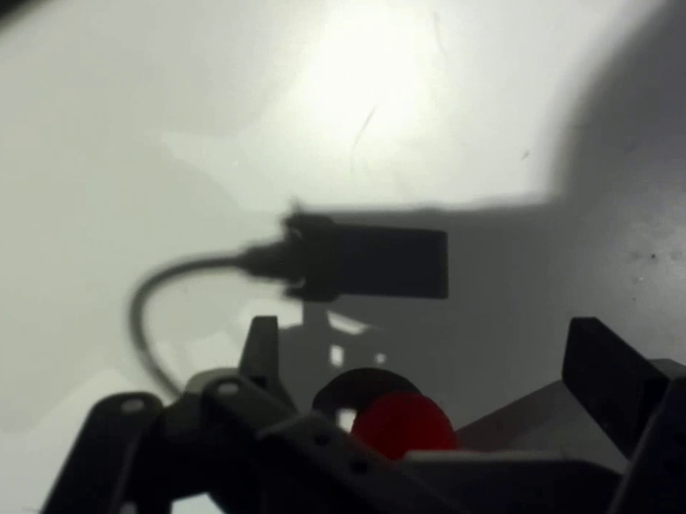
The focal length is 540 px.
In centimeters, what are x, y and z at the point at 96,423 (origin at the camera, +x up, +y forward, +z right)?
(-3.2, 10.0, -4.7)

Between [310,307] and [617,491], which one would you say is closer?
[617,491]

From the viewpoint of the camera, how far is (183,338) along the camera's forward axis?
251mm

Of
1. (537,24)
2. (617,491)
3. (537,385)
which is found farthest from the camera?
(537,385)

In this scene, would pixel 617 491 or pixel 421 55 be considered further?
pixel 421 55

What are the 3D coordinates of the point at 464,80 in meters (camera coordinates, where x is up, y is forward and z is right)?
(0.072, 0.220, 0.049)

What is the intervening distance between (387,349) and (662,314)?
11.5 centimetres

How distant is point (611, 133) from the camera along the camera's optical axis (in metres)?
0.218

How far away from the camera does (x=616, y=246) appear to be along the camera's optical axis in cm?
22.6

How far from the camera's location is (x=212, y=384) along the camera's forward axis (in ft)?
0.374

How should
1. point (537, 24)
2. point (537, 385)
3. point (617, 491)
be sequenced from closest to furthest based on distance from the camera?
1. point (617, 491)
2. point (537, 24)
3. point (537, 385)

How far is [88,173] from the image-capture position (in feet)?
0.794

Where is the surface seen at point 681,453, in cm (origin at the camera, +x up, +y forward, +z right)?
(-3.2, 9.0, 5.5)

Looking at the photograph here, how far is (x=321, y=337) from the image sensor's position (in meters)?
0.244

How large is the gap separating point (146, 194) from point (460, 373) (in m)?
0.163

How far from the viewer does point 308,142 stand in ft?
0.755

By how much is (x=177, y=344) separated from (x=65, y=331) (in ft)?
0.187

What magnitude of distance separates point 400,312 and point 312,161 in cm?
7.7

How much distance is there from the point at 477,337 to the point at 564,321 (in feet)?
0.121

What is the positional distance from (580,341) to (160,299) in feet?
0.590

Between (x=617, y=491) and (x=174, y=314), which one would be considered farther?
(x=174, y=314)

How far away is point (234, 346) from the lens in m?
0.249

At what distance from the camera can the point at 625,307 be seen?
0.755ft
